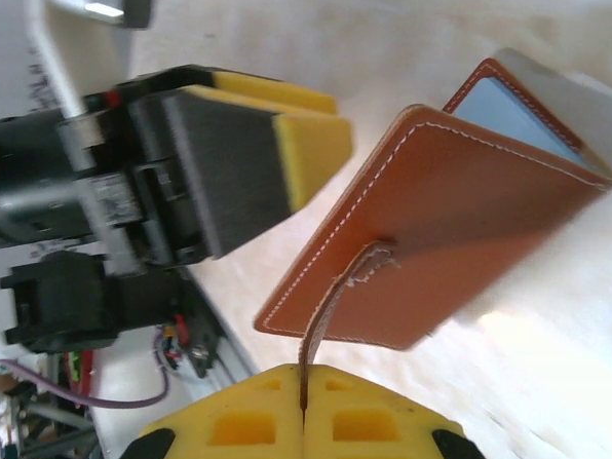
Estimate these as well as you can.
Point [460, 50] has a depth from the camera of 18.4 centimetres.
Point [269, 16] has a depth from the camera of 29.3 centimetres.
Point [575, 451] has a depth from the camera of 15.7 centimetres.
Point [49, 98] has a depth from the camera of 55.1 centimetres.
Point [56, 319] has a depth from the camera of 33.7 centimetres.
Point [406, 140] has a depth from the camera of 10.0 centimetres.
